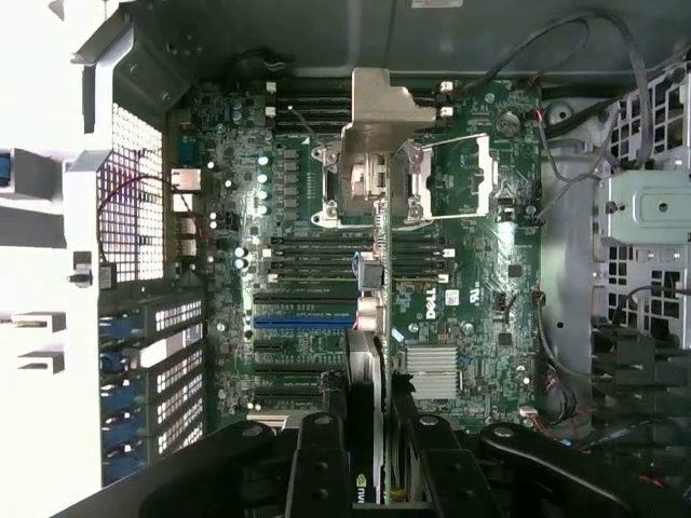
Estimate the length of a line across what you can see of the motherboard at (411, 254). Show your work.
True size ~ 29.9 cm
Edges: (181, 254), (539, 254)
Size in the image = 539 - 181 = 358 px
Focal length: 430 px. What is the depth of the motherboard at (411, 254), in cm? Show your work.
Depth = focal length * true size / size in the image = 430 * 29.9 / 358 = 35.9 cm
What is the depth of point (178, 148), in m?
0.348
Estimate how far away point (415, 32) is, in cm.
29.0
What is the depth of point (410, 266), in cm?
35.7
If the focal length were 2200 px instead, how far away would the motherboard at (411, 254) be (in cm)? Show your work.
Depth = focal length * true size / size in the image = 2200 * 29.9 / 358 = 183.7 cm
